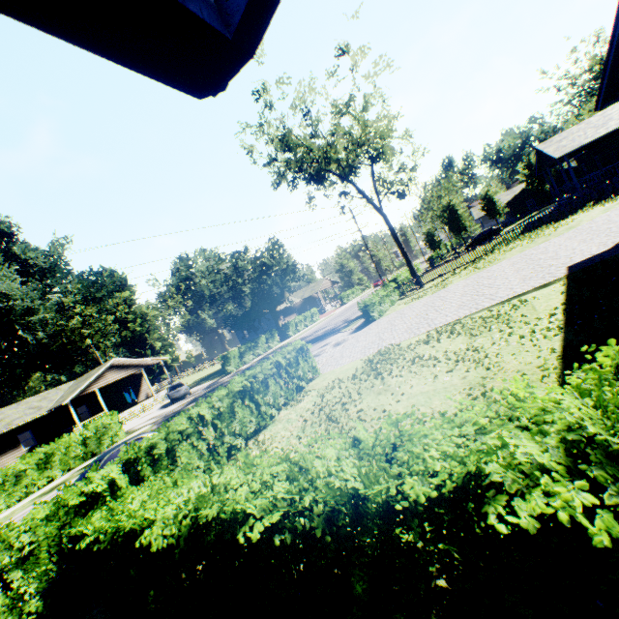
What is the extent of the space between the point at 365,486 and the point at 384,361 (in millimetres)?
8113

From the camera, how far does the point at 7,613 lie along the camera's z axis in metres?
5.36

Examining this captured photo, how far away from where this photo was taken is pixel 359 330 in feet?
76.5

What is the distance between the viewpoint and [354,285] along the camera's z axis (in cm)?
6956

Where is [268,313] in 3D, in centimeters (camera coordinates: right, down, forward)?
(-753, 80, 5669)

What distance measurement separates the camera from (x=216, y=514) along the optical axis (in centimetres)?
342

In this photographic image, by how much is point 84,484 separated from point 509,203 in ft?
210

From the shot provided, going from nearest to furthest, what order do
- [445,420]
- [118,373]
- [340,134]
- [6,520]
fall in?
[445,420] < [6,520] < [340,134] < [118,373]

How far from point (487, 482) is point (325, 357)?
16973mm

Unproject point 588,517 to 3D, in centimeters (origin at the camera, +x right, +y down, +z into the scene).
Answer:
(162, 121, 180)

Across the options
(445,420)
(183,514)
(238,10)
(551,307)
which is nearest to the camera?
(238,10)

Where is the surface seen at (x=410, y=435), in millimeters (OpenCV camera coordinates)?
(1050, 1311, 3215)

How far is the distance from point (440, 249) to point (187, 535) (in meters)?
53.7

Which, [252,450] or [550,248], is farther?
[550,248]

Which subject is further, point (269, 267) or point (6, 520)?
point (269, 267)

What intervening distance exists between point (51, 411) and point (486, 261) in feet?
139

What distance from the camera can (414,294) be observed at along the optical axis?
29.0 metres

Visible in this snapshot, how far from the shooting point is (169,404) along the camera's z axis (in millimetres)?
30656

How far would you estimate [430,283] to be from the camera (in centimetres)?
3100

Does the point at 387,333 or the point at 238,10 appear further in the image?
the point at 387,333

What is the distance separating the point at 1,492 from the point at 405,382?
902 inches

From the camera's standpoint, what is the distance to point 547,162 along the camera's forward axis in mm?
30672

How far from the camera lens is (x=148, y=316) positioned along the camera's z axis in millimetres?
62062
